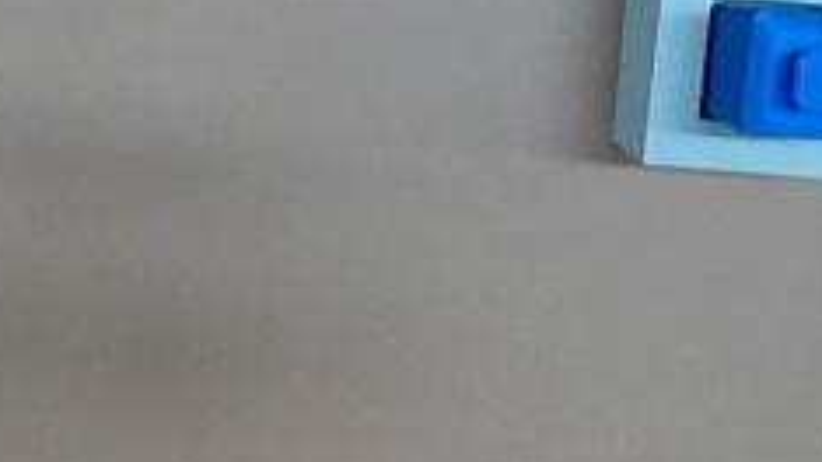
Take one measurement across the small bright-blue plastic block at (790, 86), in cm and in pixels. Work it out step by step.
Actual size ≈ 5.1 cm
Edge pixels: (788, 139), (795, 6)
Size in the image = √((795 − 788)² + (139 − 6)²) = 133 px
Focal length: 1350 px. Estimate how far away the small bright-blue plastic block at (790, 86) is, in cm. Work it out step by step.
Distance from the camera = focal length × actual size / size in the image = 1350 × 5.1 / 133 = 51.8 cm
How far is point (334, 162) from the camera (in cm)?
63.9
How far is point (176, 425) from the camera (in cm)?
66.1
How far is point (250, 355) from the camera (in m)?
0.65
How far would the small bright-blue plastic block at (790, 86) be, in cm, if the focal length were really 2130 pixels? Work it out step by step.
Distance from the camera = focal length × actual size / size in the image = 2130 × 5.1 / 133 = 81.7 cm
